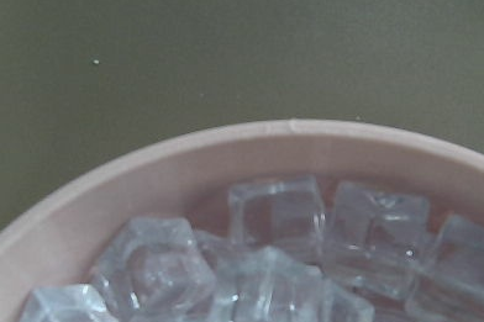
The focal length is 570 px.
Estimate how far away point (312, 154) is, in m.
0.135
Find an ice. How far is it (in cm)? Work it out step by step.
Position in the image: (279, 212)
Edge pixels: (230, 218), (324, 218)
Span in the image = 324 - 230 = 94 px
True span ≈ 2.5 cm
Distance from the camera = focal length * true span / span in the image = 570 * 2.5 / 94 = 15.2 cm
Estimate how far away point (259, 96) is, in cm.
22.7
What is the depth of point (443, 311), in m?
0.147
